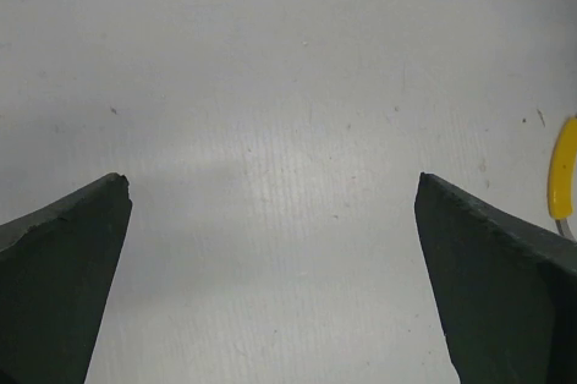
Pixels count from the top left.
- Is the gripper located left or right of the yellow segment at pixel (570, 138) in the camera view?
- Left.
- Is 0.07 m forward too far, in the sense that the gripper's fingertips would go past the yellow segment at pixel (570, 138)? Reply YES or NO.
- NO.
